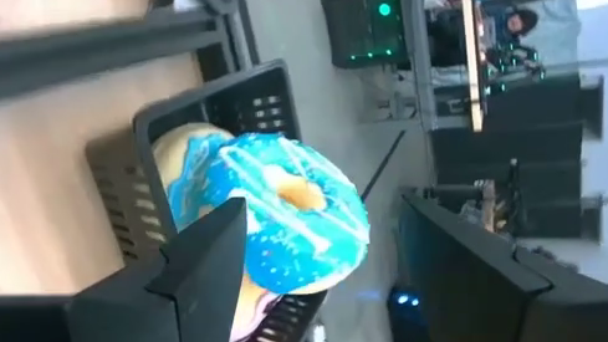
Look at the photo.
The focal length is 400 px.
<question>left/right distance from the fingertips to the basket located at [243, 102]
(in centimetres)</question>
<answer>left 3.9 centimetres</answer>
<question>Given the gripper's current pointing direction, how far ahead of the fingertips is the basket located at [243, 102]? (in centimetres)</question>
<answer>around 13.3 centimetres</answer>
